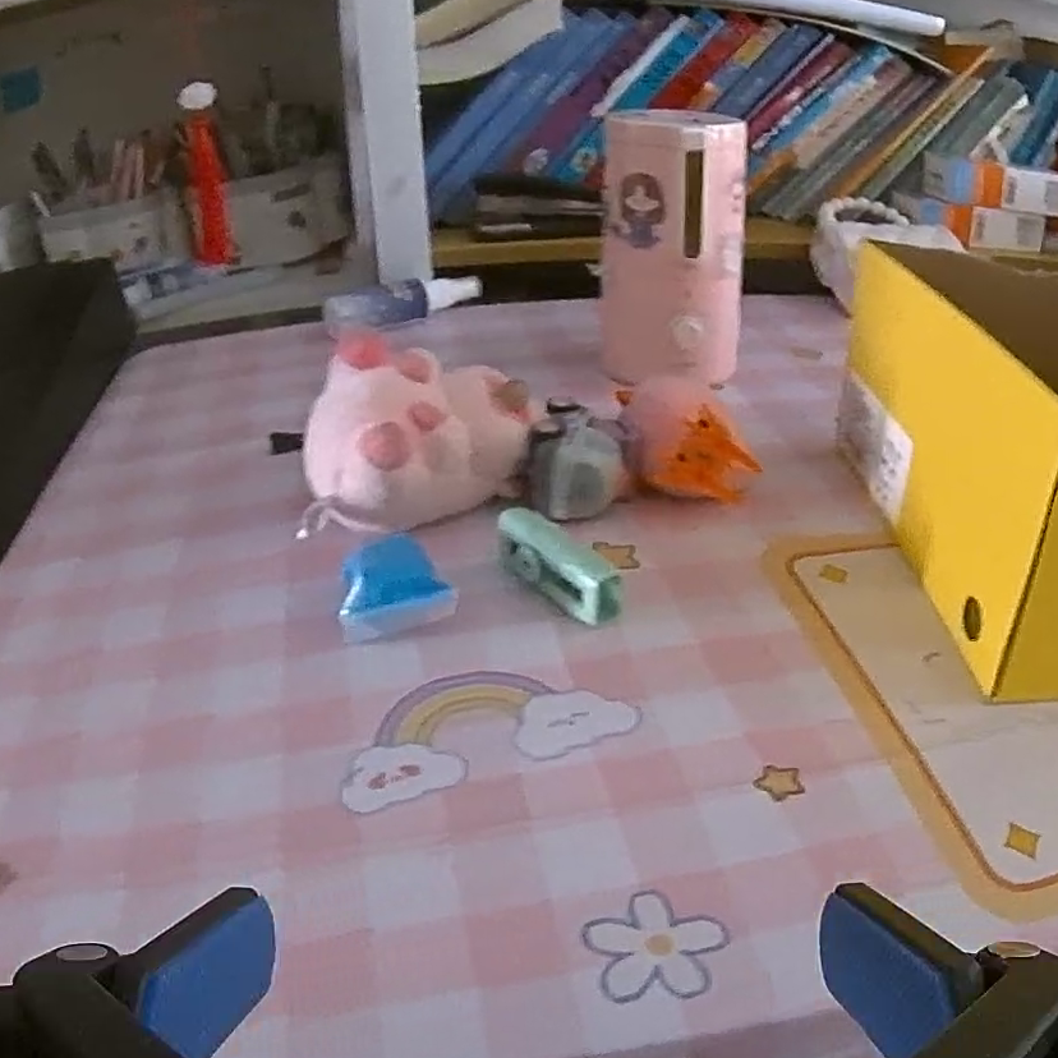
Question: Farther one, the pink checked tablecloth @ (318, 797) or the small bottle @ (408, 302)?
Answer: the small bottle

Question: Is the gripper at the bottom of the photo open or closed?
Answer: It is open

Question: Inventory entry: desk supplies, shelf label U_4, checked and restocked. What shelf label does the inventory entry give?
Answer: U_4

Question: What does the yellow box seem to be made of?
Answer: Cardboard

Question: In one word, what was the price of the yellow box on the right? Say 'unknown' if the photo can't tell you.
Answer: Unknown

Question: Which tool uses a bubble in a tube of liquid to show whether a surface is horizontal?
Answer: A spirit level

